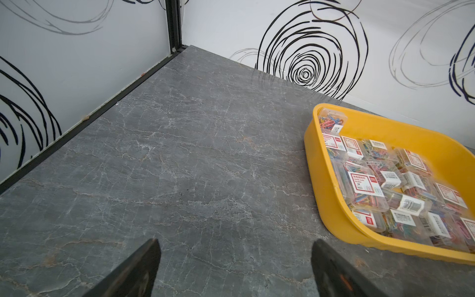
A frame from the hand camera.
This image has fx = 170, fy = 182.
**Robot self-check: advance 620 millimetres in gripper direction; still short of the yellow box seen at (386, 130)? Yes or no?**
no

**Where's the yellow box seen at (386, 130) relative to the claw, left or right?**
The answer is right.

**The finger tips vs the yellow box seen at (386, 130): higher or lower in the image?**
In the image, the finger tips appear lower than the yellow box seen at (386, 130).

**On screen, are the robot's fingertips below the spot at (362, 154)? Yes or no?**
Yes.

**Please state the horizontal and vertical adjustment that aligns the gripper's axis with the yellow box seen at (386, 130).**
It's 333 millimetres to the right and 41 millimetres down in the gripper's frame.

